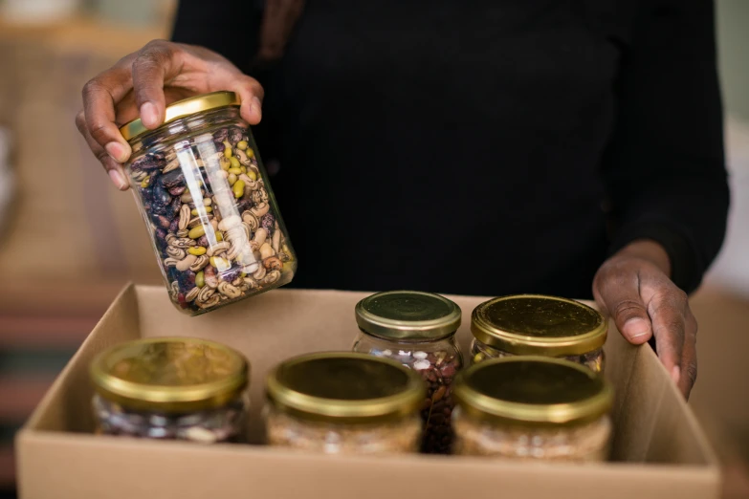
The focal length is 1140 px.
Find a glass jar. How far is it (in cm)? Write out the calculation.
Pixel: (208, 205)
Edges: (177, 103), (236, 300)
Size in the image = √((236 - 177)² + (300 - 103)²) = 206 px
Physical size ≈ 12.9 cm
Distance from the camera = focal length · physical size / size in the image = 1140 · 12.9 / 206 = 71.4 cm
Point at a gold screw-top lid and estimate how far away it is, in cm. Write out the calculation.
Pixel: (170, 374)
Edges: (90, 374), (247, 374)
Size in the image = 247 - 90 = 157 px
Physical size ≈ 8.7 cm
Distance from the camera = focal length · physical size / size in the image = 1140 · 8.7 / 157 = 63.2 cm
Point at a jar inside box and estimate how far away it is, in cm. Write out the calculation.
Pixel: (532, 410)
Edges: (457, 404), (608, 416)
Size in the image = √((608 - 457)² + (416 - 404)²) = 151 px
Physical size ≈ 8.2 cm
Distance from the camera = focal length · physical size / size in the image = 1140 · 8.2 / 151 = 61.9 cm
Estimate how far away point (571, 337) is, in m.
0.698
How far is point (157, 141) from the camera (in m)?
0.711
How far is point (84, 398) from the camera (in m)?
0.672
